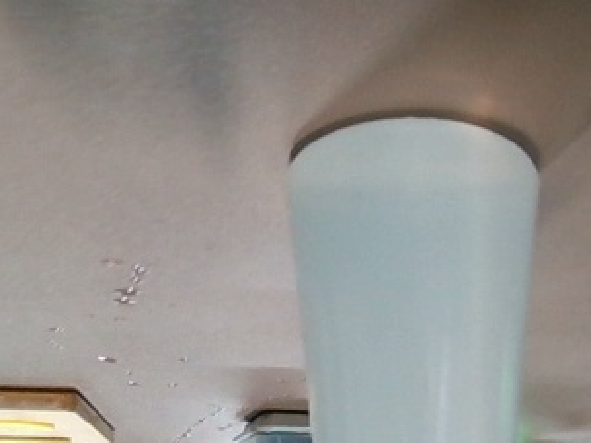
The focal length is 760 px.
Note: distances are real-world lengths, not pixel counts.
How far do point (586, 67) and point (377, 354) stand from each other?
0.274ft

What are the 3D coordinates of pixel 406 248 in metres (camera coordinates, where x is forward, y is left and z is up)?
(0.185, -0.028, -0.007)

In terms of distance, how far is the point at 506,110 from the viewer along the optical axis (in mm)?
178

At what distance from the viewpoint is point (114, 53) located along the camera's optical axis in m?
0.165

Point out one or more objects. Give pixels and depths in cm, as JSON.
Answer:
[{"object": "bottle", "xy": [420, 408], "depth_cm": 18.0}]

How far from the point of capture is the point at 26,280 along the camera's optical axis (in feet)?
1.084

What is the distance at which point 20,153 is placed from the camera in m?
0.213

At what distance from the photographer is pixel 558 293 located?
1.077 feet

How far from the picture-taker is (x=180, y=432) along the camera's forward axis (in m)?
0.995

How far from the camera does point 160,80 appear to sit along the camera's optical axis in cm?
17.5

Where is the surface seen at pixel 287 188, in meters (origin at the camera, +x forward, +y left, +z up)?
(0.218, 0.002, 0.009)

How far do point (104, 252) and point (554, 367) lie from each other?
340 mm

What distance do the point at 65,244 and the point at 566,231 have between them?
178mm

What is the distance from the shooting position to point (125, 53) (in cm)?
16.5

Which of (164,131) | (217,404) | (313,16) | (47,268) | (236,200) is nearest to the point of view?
(313,16)

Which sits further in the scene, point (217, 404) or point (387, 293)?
point (217, 404)

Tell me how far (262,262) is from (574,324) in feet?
0.604

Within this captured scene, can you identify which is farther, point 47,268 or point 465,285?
point 47,268
